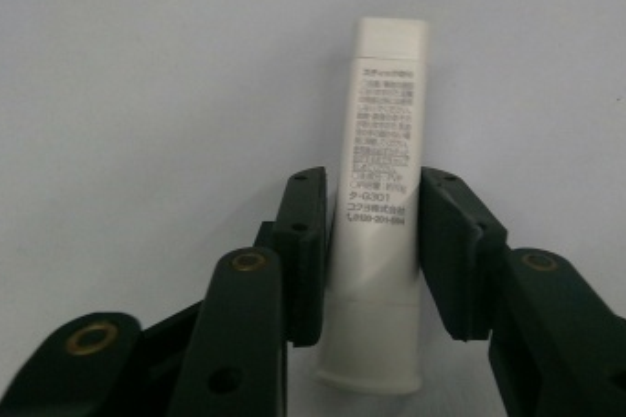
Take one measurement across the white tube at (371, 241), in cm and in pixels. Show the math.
Actual size ≈ 8.7 cm
Edge pixels: (369, 390), (376, 18)
Size in pixels = √((376 - 369)² + (390 - 18)²) = 372 px
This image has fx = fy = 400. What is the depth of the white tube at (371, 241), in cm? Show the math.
Distance = focal length × actual size / size in pixels = 400 × 8.7 / 372 = 9.4 cm
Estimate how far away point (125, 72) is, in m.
0.122
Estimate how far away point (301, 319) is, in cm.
7.6
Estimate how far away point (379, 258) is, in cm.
8.6
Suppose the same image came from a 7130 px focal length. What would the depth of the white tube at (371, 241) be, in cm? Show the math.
Distance = focal length × actual size / size in pixels = 7130 × 8.7 / 372 = 166.7 cm
